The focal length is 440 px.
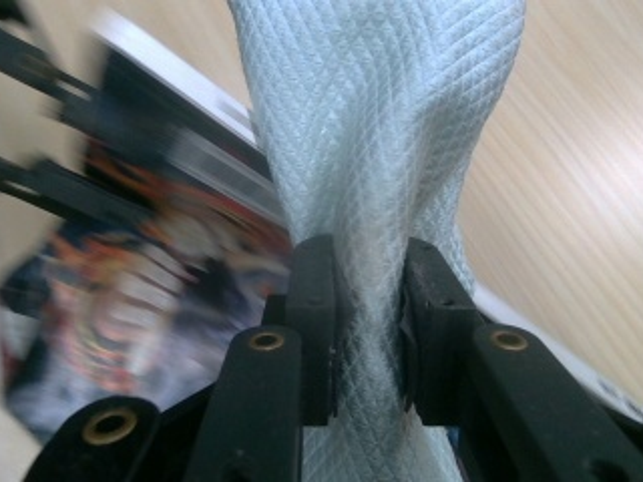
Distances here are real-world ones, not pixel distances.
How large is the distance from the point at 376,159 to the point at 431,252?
0.074 ft

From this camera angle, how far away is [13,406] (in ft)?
0.605

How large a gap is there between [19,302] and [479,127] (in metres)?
0.204

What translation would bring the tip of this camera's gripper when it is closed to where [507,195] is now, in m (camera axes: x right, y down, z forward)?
(0.099, -0.033, 0.142)

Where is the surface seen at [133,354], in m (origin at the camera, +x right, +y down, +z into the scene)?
(-0.081, 0.049, 0.189)

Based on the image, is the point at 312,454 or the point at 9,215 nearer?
the point at 312,454

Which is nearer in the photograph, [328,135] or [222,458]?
[222,458]

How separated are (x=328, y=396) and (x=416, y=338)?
0.019 m

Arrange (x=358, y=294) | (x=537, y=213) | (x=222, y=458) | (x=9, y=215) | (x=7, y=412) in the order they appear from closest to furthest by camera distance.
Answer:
(x=222, y=458) < (x=358, y=294) < (x=7, y=412) < (x=9, y=215) < (x=537, y=213)

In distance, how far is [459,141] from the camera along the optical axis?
0.092 meters

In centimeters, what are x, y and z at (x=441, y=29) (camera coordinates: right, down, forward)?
(2.3, -4.2, 8.5)

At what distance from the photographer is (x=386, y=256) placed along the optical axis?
0.280ft

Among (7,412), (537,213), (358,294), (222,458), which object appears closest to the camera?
(222,458)

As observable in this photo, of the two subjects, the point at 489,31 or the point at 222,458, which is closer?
the point at 222,458

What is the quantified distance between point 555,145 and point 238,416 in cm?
28.1

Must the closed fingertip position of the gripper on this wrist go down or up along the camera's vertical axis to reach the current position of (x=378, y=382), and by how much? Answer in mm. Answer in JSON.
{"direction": "down", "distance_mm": 20}

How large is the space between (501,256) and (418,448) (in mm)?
176

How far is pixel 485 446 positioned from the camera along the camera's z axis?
66 mm

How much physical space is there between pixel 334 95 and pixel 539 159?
21.7cm

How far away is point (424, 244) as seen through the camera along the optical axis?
0.094m

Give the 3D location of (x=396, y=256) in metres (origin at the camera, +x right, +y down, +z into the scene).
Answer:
(0.015, 0.003, 0.086)

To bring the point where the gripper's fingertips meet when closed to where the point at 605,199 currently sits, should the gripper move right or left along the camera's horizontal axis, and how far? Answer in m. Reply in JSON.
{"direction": "right", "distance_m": 0.163}

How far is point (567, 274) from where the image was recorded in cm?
24.0

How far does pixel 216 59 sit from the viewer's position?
264mm

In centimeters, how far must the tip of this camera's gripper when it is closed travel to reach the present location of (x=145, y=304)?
12.0

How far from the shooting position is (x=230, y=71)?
0.262 meters

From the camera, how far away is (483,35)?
8.6cm
